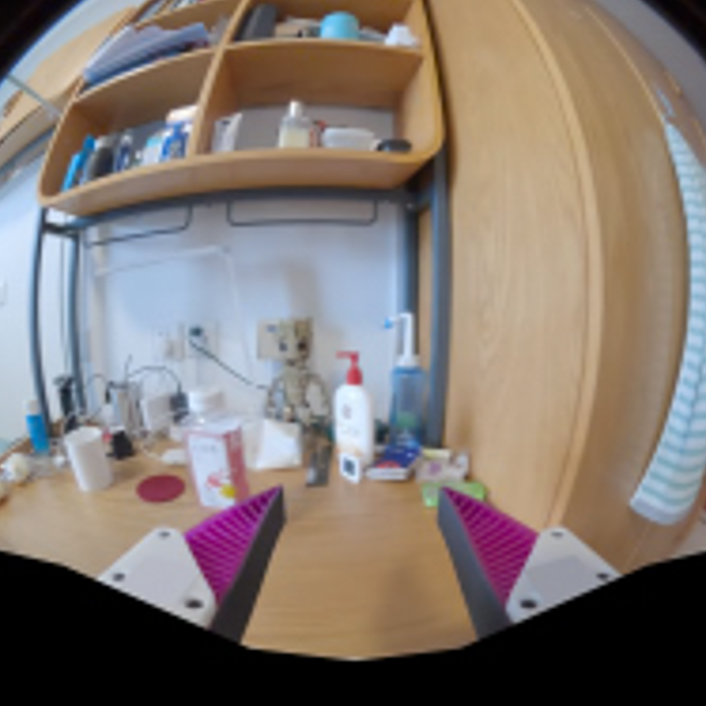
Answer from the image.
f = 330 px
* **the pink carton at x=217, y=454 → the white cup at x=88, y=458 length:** 11.2 in.
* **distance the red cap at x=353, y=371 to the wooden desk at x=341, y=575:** 12.3 in.
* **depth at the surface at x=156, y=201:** 20.5 in.
